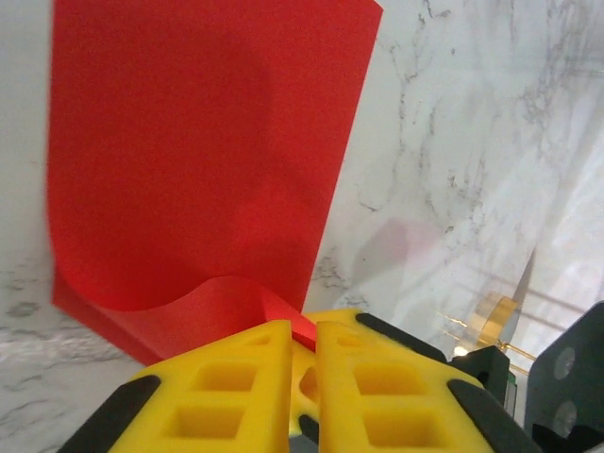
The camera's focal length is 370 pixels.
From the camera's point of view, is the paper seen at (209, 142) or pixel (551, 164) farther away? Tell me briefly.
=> pixel (551, 164)
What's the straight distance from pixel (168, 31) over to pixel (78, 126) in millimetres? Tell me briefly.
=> About 31 millimeters.
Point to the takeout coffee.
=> The camera can't see the takeout coffee from here.
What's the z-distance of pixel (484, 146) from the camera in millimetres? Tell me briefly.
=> 272 millimeters or so.
